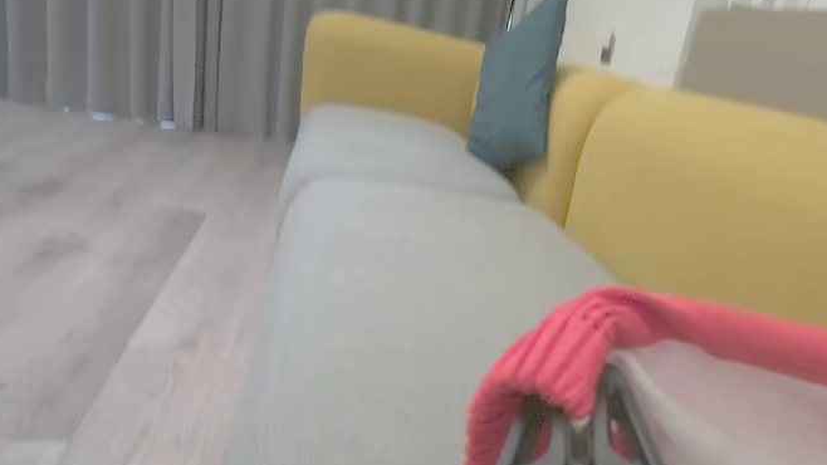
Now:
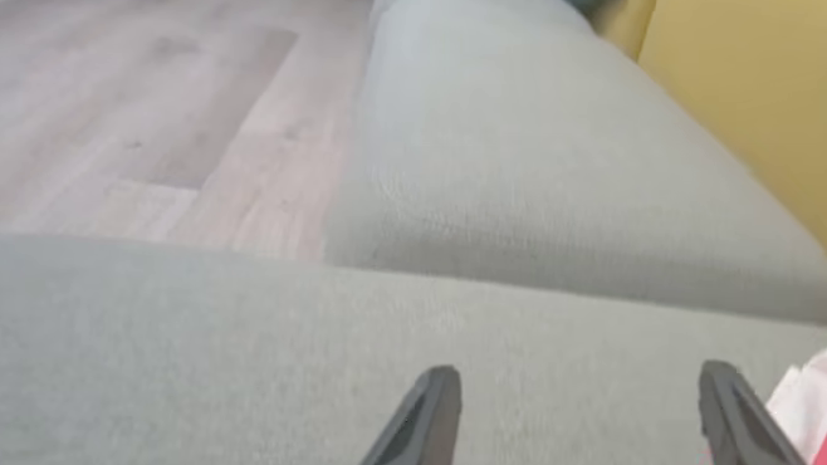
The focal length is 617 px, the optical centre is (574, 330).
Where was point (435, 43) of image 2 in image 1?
[342, 260]
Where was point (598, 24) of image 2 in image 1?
[521, 187]
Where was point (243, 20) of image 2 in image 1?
[143, 205]
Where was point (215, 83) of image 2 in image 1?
[104, 288]
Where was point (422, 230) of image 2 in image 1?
out of view
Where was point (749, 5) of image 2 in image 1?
[680, 179]
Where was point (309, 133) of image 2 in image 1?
[212, 338]
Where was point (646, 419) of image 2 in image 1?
out of view
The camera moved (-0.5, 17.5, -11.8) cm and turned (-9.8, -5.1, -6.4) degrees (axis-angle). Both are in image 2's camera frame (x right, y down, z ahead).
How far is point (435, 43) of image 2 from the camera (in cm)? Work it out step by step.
Same point in image 1: (342, 260)
Lens distortion: small
Without the rotation = (342, 260) rotated by (9.8, 5.1, 6.4) degrees = (410, 131)
Parallax in y = 131 - 43 = 88 px
Pixels from centre = 131 - 330 = -199 px
Depth = (focal length * move down - pixels from centre * move ahead) / parallax = (617 * 17.5 - (-199) * (-11.8)) / 88 = (10797.5 - 2348.2) / 88 = 8449.3 / 88 = 96.0 cm
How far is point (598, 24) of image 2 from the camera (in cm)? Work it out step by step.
Same point in image 1: (521, 187)
Lens distortion: small
Without the rotation = (521, 187) rotated by (9.8, 5.1, 6.4) degrees = (598, 68)
Parallax in y = 68 - 24 = 44 px
Pixels from centre = 68 - 330 = -262 px
Depth = (focal length * move down - pixels from centre * move ahead) / parallax = (617 * 17.5 - (-262) * (-11.8)) / 44 = (10797.5 - 3091.6) / 44 = 7705.9 / 44 = 175.1 cm
